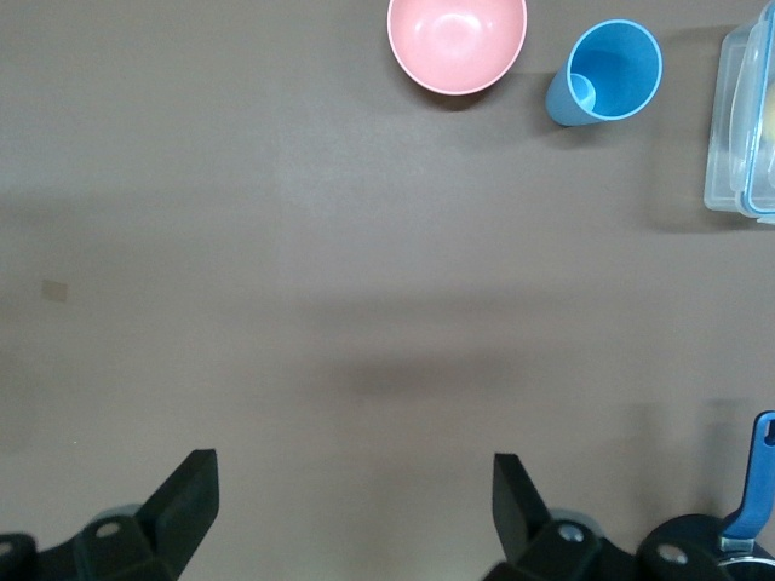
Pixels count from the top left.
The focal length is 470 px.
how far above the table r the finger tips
Approx. 15.3 inches.
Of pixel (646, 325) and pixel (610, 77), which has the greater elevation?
Pixel (610, 77).
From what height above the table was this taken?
Approx. 21.3 inches.
